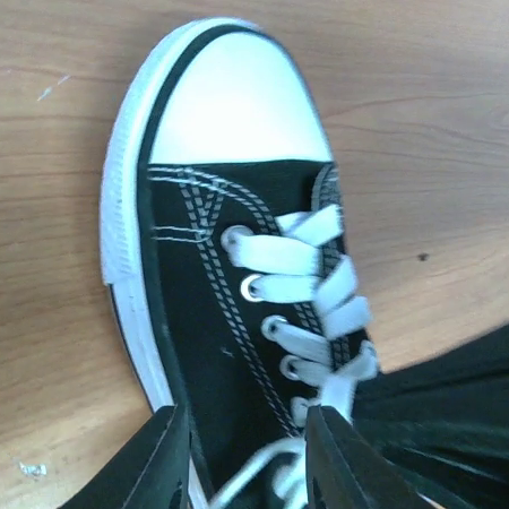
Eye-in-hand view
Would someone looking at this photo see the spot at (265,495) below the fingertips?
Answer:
yes
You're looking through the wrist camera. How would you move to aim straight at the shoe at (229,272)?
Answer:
left by 6 mm, up by 13 mm
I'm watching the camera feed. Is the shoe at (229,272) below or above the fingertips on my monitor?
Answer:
above
